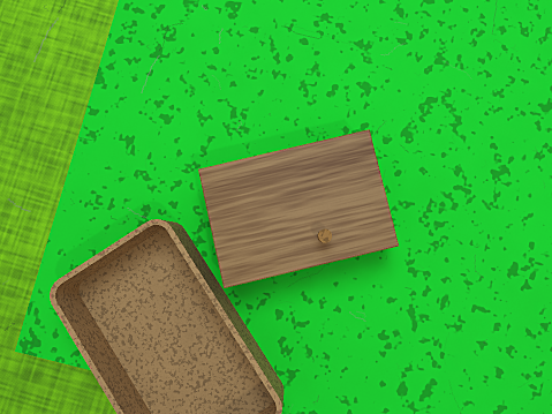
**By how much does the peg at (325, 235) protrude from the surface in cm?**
1.1

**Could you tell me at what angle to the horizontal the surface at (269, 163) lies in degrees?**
0

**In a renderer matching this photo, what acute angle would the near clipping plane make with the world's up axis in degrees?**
86

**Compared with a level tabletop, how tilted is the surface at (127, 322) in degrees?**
0

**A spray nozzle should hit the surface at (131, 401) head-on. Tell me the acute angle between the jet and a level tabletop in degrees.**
0

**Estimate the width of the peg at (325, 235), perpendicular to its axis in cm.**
0.6

